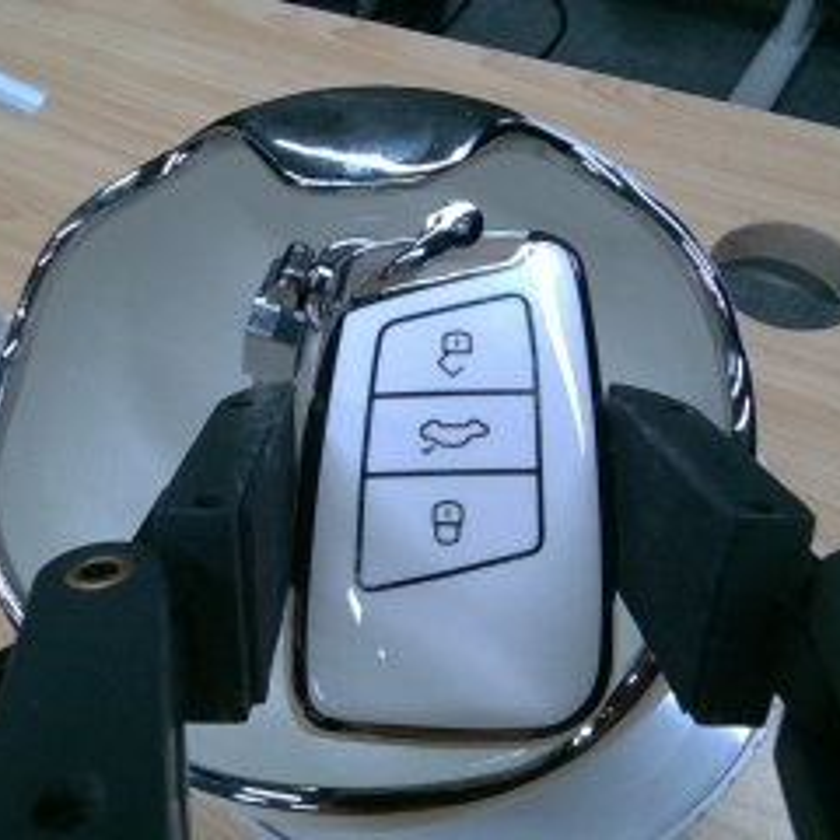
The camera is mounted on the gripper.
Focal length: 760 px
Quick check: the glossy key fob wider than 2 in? nope
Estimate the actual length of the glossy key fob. ~2.4 in
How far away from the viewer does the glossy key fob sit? ~3.5 in
